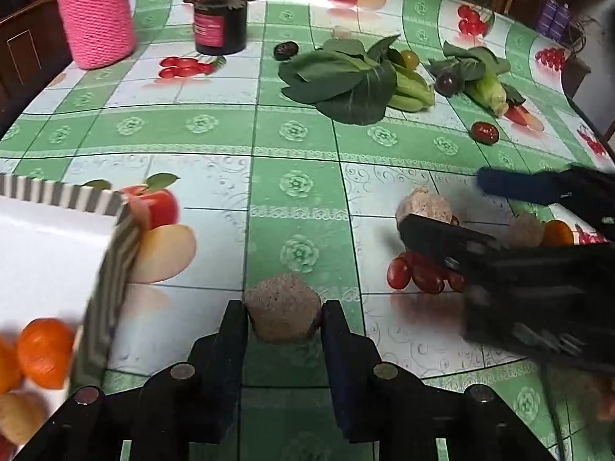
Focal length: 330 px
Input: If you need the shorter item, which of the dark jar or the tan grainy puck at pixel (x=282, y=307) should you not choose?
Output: the dark jar
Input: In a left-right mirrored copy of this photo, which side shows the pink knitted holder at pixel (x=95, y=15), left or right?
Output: right
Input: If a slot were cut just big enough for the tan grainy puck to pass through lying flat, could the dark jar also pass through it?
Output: no
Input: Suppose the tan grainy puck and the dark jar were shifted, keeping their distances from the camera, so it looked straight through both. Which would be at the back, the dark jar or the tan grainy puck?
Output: the dark jar
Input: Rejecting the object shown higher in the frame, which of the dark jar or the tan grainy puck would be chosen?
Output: the tan grainy puck
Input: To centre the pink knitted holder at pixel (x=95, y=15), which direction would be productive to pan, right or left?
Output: left
